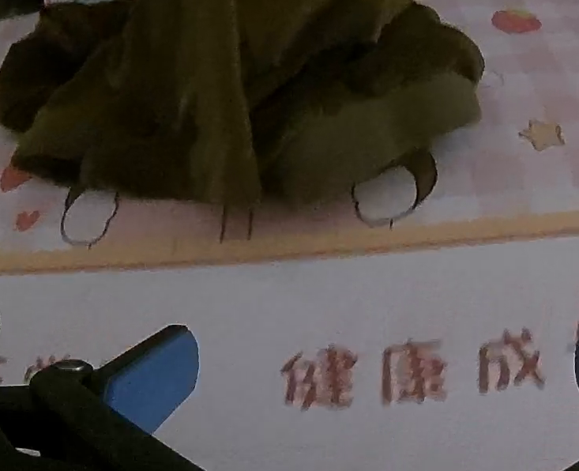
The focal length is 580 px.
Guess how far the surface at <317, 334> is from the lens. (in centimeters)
24.0 cm
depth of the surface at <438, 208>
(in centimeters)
27.5 cm
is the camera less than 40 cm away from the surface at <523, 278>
yes
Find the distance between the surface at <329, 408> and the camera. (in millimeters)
215 mm
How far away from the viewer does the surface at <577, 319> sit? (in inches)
8.6 in
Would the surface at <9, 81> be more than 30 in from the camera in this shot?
no
